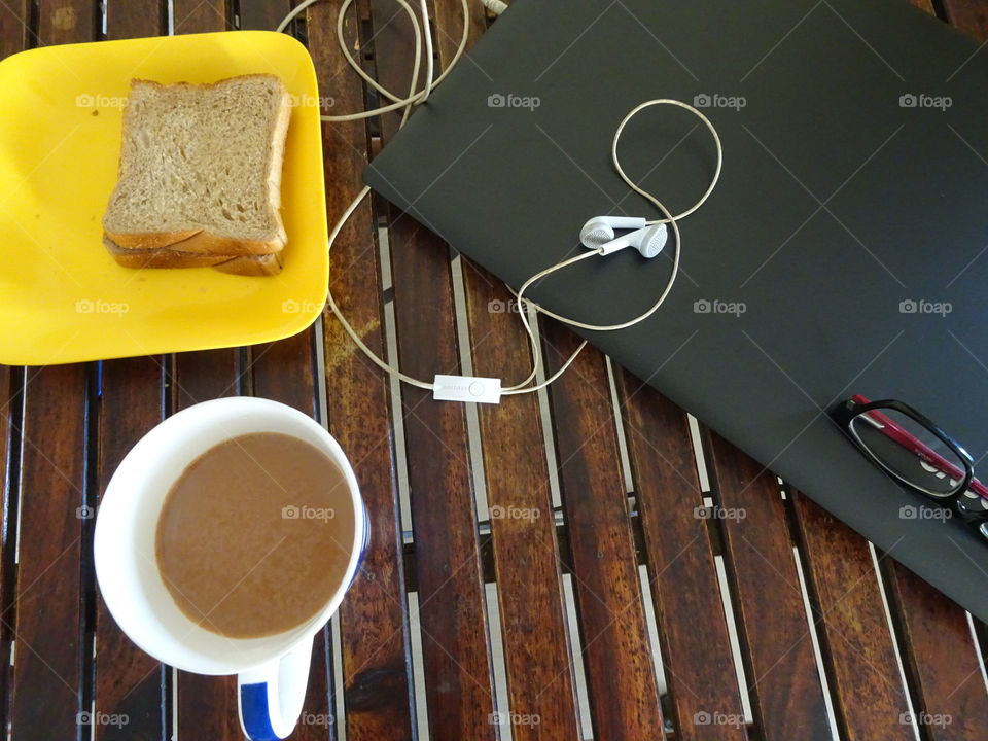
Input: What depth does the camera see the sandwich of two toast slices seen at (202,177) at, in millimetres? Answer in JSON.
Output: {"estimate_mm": 419}
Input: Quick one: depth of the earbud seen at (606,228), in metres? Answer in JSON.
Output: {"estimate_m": 0.390}
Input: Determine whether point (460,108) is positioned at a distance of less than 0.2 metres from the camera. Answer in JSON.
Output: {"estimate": false}
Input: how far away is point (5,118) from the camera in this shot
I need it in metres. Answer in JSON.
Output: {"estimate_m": 0.425}
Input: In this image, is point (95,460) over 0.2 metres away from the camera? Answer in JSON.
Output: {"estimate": true}
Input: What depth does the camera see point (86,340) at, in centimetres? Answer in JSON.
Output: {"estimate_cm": 39.7}
